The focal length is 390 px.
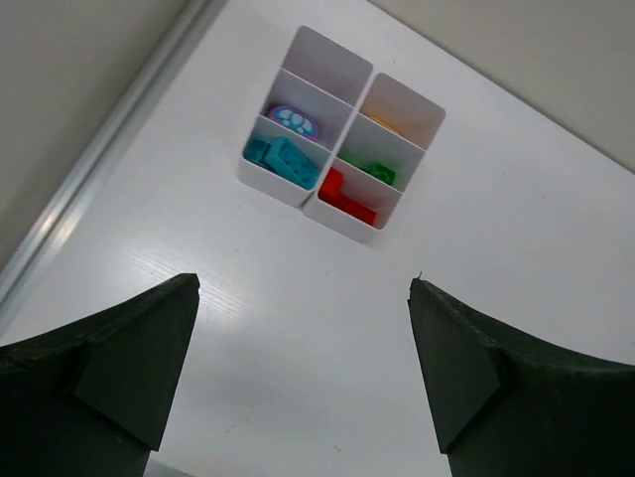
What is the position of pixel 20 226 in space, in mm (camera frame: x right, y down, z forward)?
(-324, -18, 420)

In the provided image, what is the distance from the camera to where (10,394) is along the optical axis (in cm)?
6.0

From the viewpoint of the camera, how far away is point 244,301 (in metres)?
0.473

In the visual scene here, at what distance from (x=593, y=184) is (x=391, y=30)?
0.436 metres

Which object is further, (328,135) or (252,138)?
(328,135)

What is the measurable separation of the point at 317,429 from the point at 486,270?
12.98 inches

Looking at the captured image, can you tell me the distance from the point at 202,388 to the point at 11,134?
1.046ft

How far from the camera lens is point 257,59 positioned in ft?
1.775

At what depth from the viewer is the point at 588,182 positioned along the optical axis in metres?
0.668

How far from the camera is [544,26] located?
0.539 meters

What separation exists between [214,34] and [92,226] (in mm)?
304

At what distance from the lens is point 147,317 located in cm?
10.7

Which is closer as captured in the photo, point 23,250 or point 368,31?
point 23,250

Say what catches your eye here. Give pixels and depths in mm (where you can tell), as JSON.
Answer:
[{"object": "green lego", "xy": [379, 171]}, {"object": "tray", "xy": [270, 183], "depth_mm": 465}, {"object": "red lego", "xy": [343, 200], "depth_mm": 505}]

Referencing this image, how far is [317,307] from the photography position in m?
0.496

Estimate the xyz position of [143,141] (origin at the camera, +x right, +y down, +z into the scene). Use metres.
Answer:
(-0.214, -0.124, 0.477)

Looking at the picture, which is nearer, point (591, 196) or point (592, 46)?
point (592, 46)

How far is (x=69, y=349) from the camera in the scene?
0.252 feet
